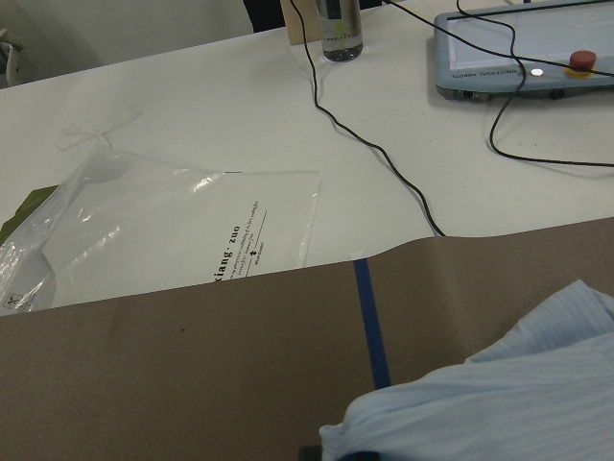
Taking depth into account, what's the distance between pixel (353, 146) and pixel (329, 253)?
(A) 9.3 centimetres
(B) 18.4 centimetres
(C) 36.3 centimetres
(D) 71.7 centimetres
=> B
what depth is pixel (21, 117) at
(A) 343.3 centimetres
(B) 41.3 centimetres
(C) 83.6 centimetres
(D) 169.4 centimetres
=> C
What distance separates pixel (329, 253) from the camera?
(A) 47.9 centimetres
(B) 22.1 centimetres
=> A
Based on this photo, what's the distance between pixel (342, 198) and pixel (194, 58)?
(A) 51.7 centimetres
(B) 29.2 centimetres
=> A
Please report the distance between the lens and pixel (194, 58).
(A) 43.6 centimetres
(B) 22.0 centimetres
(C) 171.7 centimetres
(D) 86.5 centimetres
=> D
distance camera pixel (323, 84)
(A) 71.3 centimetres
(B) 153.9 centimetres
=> A
